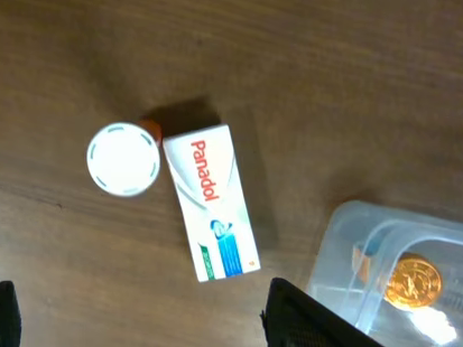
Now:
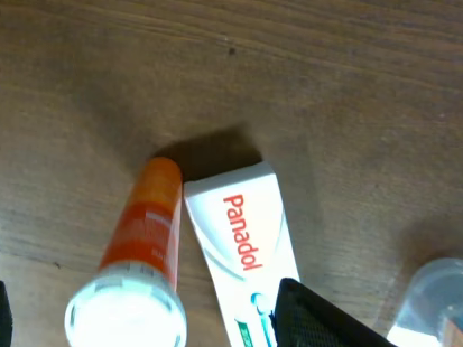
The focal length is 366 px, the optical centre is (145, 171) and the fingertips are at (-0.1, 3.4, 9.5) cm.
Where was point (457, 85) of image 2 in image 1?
[353, 74]
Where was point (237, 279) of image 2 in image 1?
[200, 208]
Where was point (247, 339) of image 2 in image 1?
[207, 261]
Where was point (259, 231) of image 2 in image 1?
[216, 169]
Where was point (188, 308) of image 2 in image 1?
[164, 245]
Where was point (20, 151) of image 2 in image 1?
[40, 111]
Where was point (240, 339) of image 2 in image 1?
[202, 261]
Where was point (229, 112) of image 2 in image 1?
[197, 86]
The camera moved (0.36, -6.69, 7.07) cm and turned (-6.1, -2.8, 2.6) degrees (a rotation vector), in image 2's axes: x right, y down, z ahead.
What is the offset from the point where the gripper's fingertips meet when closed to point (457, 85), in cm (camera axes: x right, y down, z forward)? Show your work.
In image 1: (353, 74)
Lens distortion: small
Without the rotation = (353, 74) rotated by (6.1, 2.8, -2.6) degrees = (380, 17)
Disparity in x = 380 - 457 = -77 px
Pixels from centre = 380 - 145 = 235 px
Depth = (focal length · move right - pixels from centre · move ahead) / disparity = (366 · 0.36 - 235 · 7.07) / (-77) = (131.76 - 1661.45) / (-77) = -1529.69 / (-77) = 19.9 cm
Right of the camera ≈ 17.3 cm
Down from the camera ≈ -4.7 cm
Offset = (right, down, depth) - fingertips = (17.3, -4.7, 19.9) - (-0.1, 3.4, 9.5) = (17.4, -8.1, 10.4) cm
Between the fingers? no
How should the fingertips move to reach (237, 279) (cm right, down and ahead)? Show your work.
In image 1: (200, 208)
Lens distortion: small
Without the rotation = (200, 208) rotated by (6.1, 2.8, -2.6) degrees = (219, 166)
Disparity in y = 166 - 279 = -113 px
Pixels from centre = 166 - 171 = -5 px
Depth = (focal length · move down - pixels from centre · move ahead) / disparity = (366 · (-6.69) - (-5) · 7.07) / (-113) = (-2448.54 - (-35.35)) / (-113) = -2413.19 / (-113) = 21.4 cm
Right of the camera = (x - centre x) · depth / focal length = (237 - 145) · 21.4 / 366 = 5.4 cm
Down from the camera = (y - centre y) · depth / focal length = (279 - 171) · 21.4 / 366 = 6.3 cm
Offset = (right, down, depth) - fingertips = (5.4, 6.3, 21.4) - (-0.1, 3.4, 9.5) = (5.5, 2.9, 11.9) cm
Between the fingers? no
